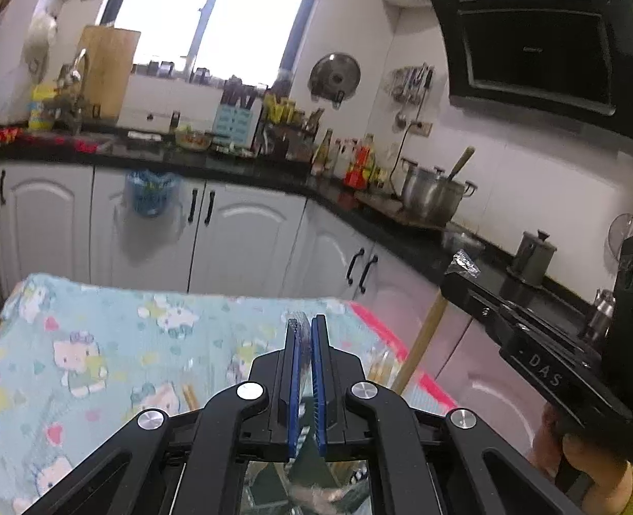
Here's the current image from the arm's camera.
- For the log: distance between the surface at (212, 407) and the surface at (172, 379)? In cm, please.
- 39.3 cm
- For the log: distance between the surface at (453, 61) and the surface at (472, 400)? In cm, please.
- 127.7 cm
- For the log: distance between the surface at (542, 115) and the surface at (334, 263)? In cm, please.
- 101.0 cm
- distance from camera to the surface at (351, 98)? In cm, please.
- 167.5 cm
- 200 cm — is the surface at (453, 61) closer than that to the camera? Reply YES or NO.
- YES
